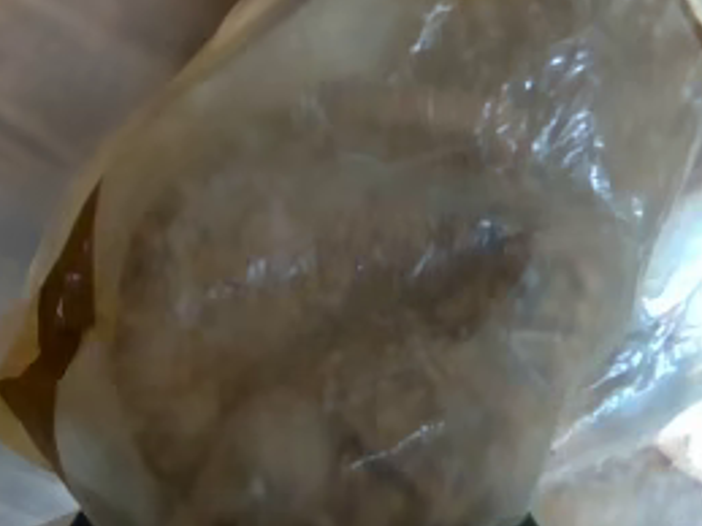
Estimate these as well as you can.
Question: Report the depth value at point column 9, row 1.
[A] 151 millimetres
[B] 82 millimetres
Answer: [A] 151 millimetres

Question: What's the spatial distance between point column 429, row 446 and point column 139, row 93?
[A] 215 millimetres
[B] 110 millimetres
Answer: [B] 110 millimetres

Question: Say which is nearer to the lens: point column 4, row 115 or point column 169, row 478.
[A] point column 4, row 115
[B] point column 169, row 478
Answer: [B] point column 169, row 478

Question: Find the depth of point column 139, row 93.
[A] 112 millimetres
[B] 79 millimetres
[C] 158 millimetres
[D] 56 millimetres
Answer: [C] 158 millimetres

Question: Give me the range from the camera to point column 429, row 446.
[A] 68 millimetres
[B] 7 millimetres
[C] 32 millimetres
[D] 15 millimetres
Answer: [A] 68 millimetres

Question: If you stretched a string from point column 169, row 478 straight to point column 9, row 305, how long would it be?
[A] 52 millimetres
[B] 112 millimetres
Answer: [B] 112 millimetres

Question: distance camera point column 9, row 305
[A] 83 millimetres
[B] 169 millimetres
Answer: [B] 169 millimetres

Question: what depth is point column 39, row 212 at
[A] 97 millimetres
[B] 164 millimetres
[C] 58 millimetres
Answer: [B] 164 millimetres

